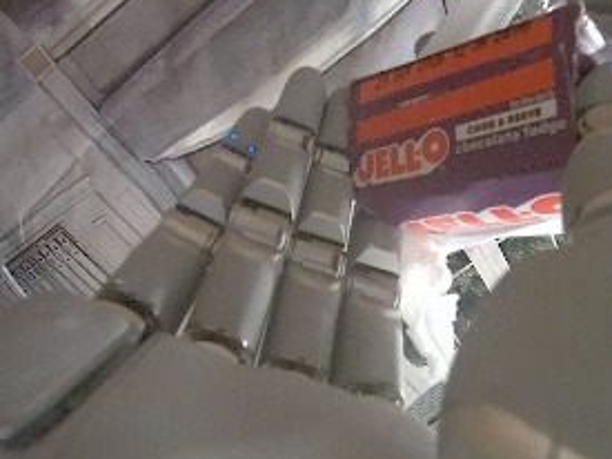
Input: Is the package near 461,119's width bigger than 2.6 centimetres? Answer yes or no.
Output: Yes
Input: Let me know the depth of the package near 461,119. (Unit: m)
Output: Approx. 0.118 metres
